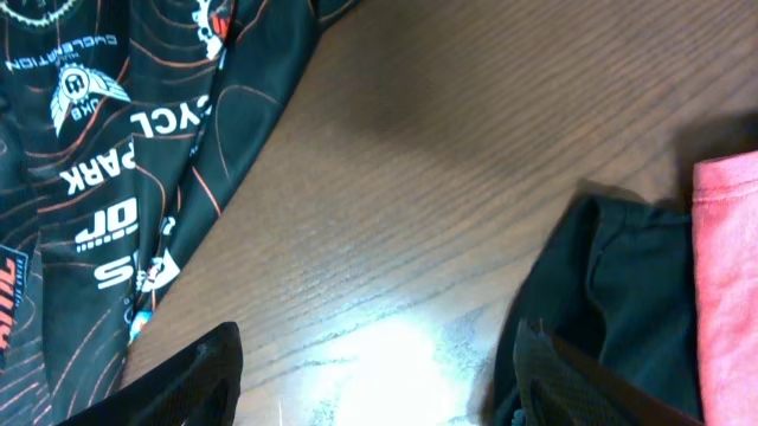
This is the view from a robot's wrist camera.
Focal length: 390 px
1. How far away along the pointing direction is the coral-red garment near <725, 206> from the gripper fingertips? Tell me briefly.
It's 0.090 metres.
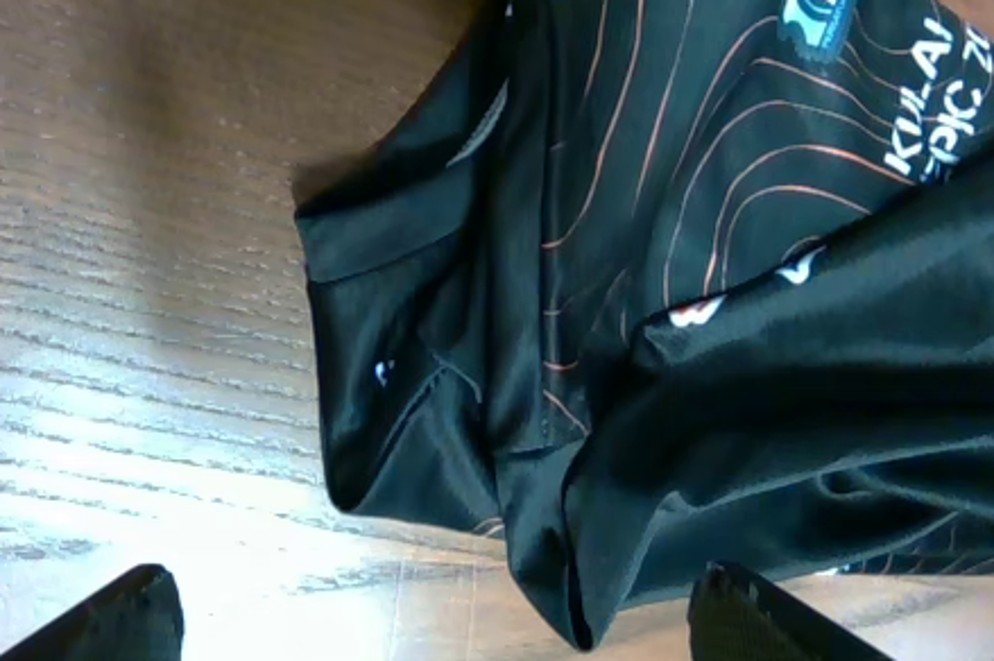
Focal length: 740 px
2. How far away along the pointing direction is the black jersey from the gripper fingertips? Tell me briefly.
It's 0.118 metres.
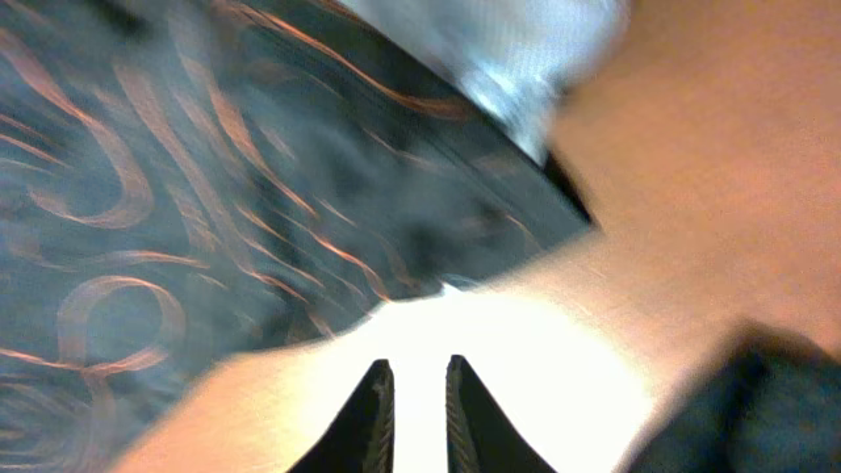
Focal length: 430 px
3. How far away along the pointing direction is the black fabric near <258, 179> from the gripper fingertips? Tell me briefly.
It's 0.102 metres.
